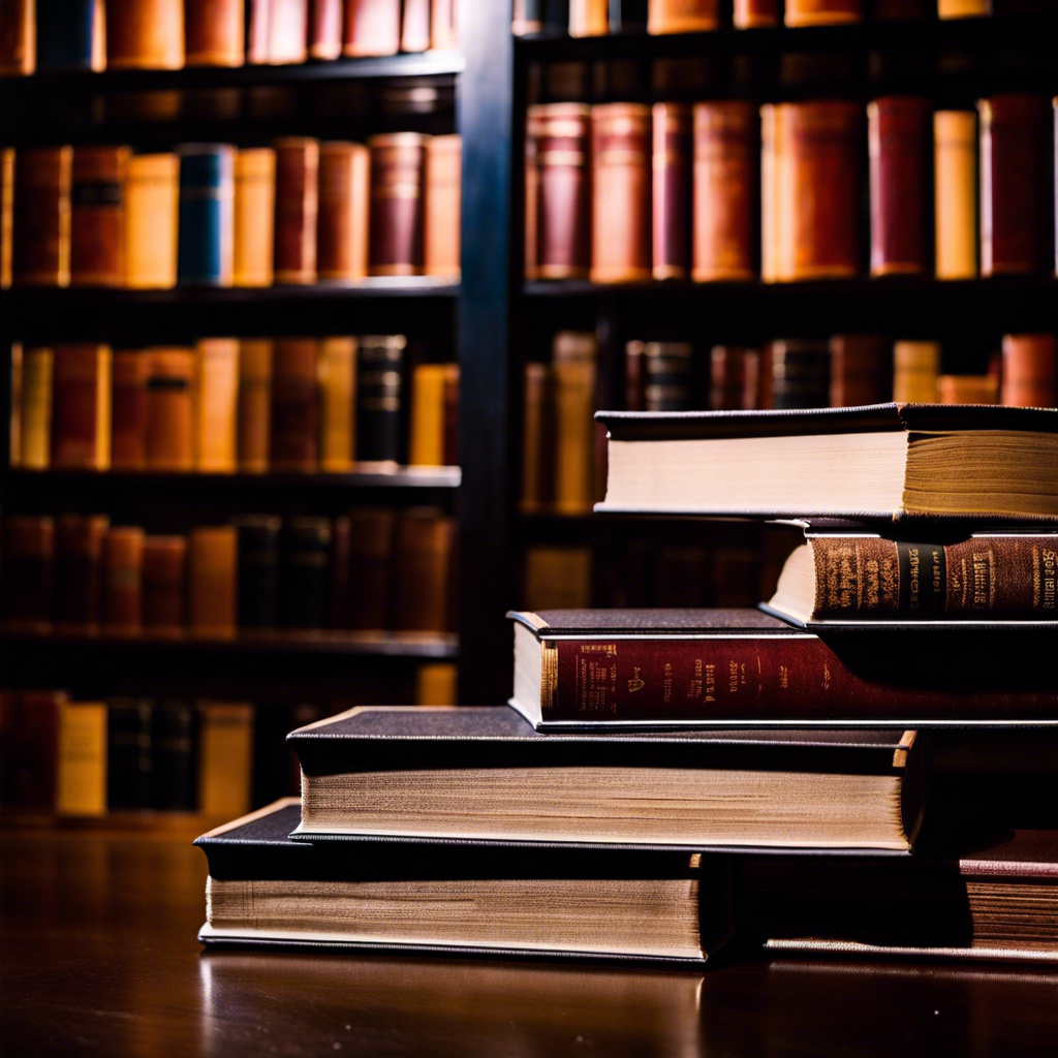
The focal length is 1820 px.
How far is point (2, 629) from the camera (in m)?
2.67
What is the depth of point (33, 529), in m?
2.68
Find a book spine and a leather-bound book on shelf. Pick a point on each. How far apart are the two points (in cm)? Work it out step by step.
Book spine: pixel (899, 183), depth: about 243.4 cm
Leather-bound book on shelf: pixel (621, 191), depth: about 250.1 cm
Difference in the image plane: about 36.9 cm
Depth difference = 250.1 - 243.4 = 6.7 cm
Straight-line distance = sqrt(difference in the image plane^2 + depth difference^2) = sqrt(36.9^2 + 6.7^2) = 37.5 cm
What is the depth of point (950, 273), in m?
2.45
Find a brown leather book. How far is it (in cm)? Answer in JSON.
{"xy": [725, 190], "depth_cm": 248.0}
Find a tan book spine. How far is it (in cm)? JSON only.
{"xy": [955, 192], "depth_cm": 244.1}
